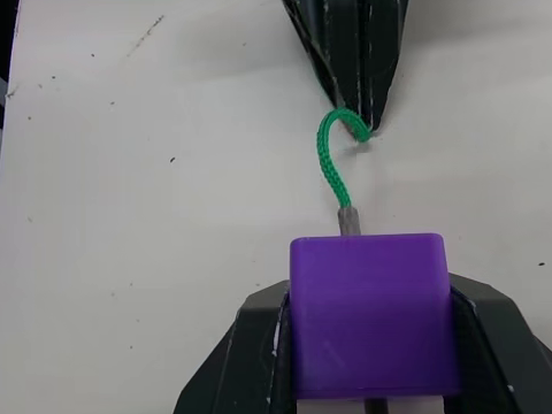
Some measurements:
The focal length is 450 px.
**Question:** Find the true width of the purple block. Report lengths in centimetres. Roughly is fine.
**Answer:** 3

